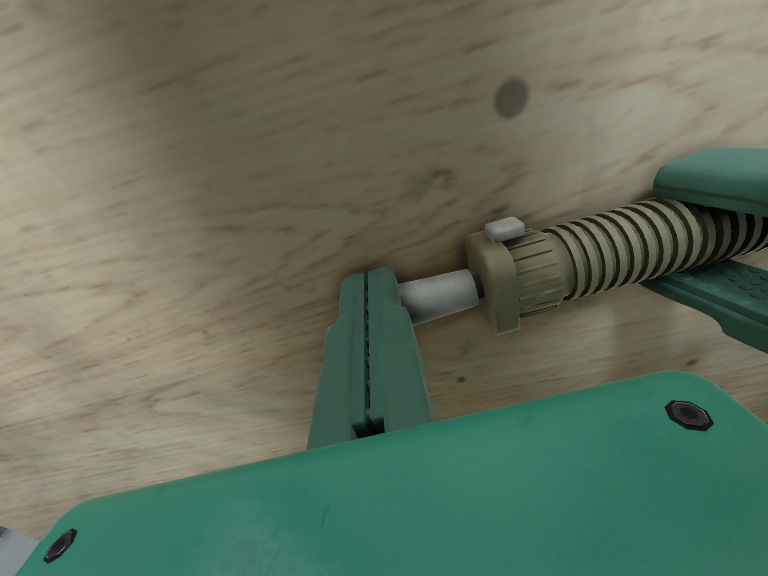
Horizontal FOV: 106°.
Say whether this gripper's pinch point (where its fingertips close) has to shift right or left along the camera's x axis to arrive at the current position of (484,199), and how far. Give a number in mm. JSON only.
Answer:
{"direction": "right", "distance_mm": 45}

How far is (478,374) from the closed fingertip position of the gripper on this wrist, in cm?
8.5

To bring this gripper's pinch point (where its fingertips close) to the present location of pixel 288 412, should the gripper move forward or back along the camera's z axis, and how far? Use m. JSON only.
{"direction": "forward", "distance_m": 0.031}

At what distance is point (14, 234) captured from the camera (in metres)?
0.11

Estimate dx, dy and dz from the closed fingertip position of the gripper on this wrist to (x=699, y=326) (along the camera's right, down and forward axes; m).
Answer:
(0.174, 0.028, 0.010)

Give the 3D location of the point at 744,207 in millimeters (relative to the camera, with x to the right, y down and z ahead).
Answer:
(102, -23, 83)

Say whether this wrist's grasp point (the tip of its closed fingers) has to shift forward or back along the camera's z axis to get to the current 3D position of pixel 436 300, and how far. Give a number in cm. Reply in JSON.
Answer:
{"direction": "back", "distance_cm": 3.7}

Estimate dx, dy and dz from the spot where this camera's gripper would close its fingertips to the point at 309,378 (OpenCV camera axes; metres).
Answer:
(-0.036, 0.058, 0.016)

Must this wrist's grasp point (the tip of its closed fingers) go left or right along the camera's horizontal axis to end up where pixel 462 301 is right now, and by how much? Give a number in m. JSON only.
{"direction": "right", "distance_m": 0.035}

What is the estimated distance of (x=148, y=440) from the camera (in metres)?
0.18

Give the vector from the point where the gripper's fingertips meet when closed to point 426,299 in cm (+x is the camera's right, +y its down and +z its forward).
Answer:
(2.2, 1.2, -3.6)

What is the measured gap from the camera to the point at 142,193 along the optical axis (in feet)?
0.35

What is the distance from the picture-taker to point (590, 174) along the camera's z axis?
111mm

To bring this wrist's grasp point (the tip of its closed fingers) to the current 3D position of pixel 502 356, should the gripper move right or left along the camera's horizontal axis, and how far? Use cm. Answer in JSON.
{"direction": "right", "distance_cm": 7.1}

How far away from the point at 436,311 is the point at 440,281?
0.038 ft

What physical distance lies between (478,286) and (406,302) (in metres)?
0.03

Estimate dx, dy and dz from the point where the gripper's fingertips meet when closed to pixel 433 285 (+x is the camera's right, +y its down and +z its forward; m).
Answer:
(0.024, 0.007, -0.035)

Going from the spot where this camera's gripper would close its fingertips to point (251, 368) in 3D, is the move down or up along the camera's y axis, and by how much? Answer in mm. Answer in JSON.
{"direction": "down", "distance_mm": 51}

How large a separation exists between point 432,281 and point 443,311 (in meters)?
0.01

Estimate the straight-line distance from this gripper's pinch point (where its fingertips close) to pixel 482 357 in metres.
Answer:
0.08
